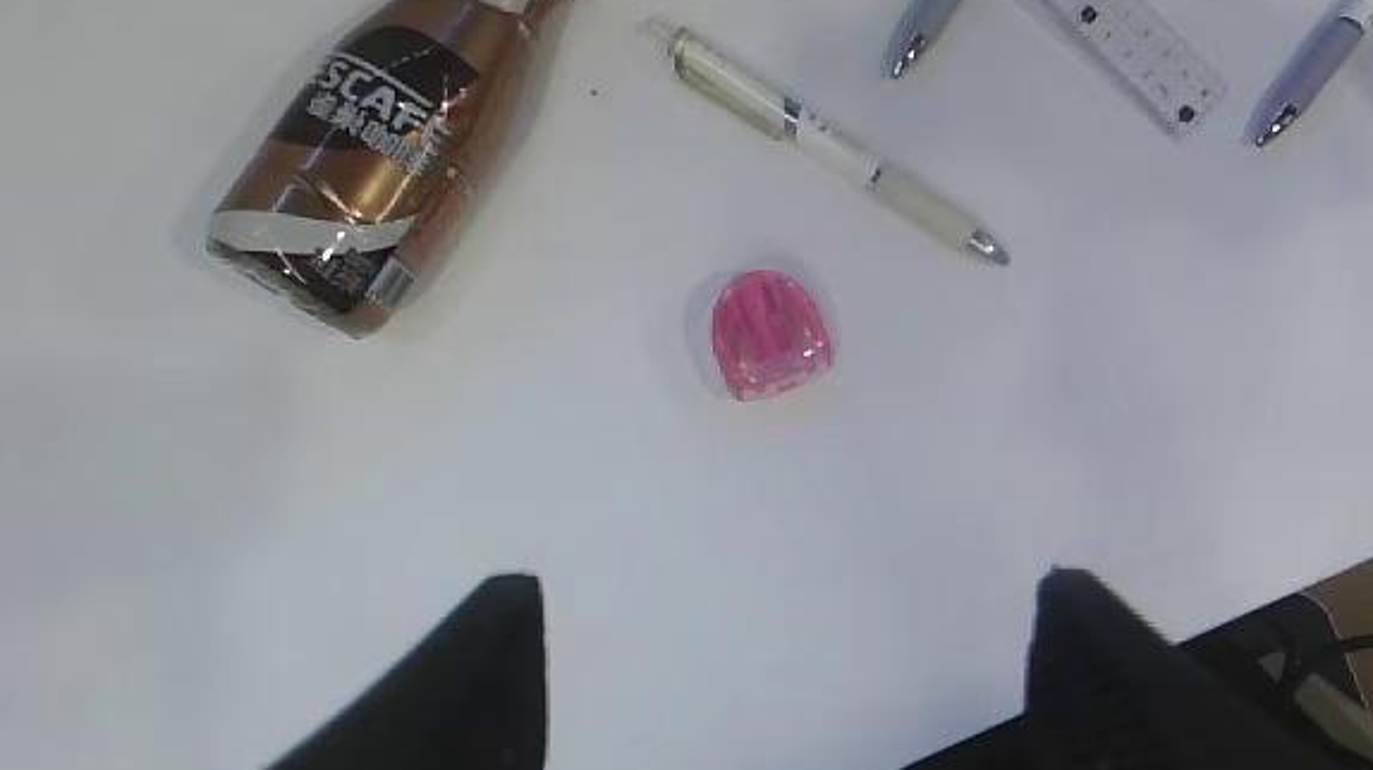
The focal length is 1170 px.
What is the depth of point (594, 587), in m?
0.391
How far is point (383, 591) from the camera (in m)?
0.386
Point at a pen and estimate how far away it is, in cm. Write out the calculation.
Position in the image: (704, 68)
Edge pixels: (641, 28), (1009, 260)
Apparent span = sqrt((1009 - 641)^2 + (260 - 28)^2) = 435 px
Physical span ≈ 15.2 cm
Depth = focal length * physical span / apparent span = 1170 * 15.2 / 435 = 40.9 cm
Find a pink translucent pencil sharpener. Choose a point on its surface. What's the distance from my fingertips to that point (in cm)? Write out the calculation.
Where the fingertips would meet: pixel (789, 655), depth ≈ 12.0 cm
Pink translucent pencil sharpener: pixel (773, 347), depth ≈ 38.7 cm
Ahead = object depth - fingertip depth = 38.7 - 12.0 = 26.7 cm
Right of the fingertips ≈ 0.0 cm
Down from the fingertips ≈ -3.1 cm
Total distance = sqrt(ahead^2 + right^2 + down^2) = sqrt(26.7^2 + 0.0^2 + (-3.1)^2) = 26.9 cm
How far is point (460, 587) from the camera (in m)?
0.388
